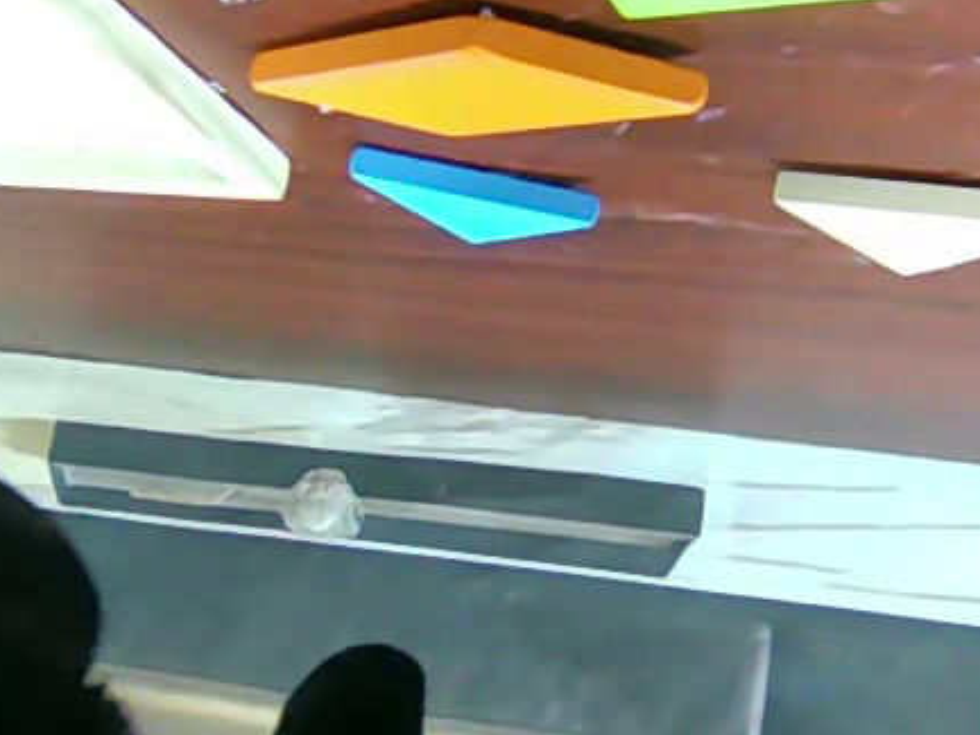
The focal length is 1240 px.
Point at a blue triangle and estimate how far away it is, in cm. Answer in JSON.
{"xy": [490, 206], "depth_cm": 31.5}
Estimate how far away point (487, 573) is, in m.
0.660
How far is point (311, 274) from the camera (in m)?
0.431
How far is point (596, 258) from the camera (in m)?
0.367
